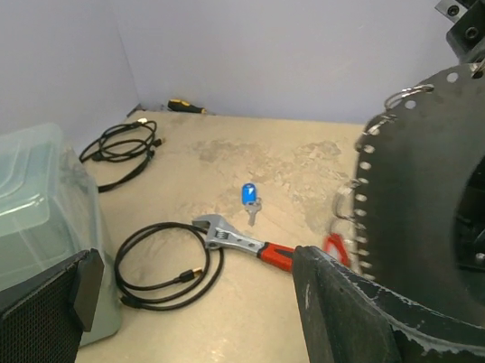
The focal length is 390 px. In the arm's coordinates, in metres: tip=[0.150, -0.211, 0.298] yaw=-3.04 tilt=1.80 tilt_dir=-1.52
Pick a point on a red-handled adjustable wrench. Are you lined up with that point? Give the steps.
Red-handled adjustable wrench: pixel (223, 236)
Where the gripper would land if it went straight down: below the image
Error right in the image ≈ -0.035 m
Error up in the image ≈ 0.313 m
Image right, in the arm's axes = (cos(yaw), sin(yaw)) = (cos(-3.04), sin(-3.04)) = (-0.995, -0.101)
Image up, in the arm's axes = (-sin(yaw), cos(yaw)) = (0.101, -0.995)
Move = error right * image right + error up * image up = -0.035 * (-0.995, -0.101) + 0.313 * (0.101, -0.995) = (0.066, -0.308) m
Goal = tip + move = (0.150, -0.211) + (0.066, -0.308) = (0.216, -0.519) m
Distance to move = sqrt(0.066^2 + (-0.308)^2) = 0.315 m
Lined up (within 0.02 m)? 0.315 >= 0.02, so no
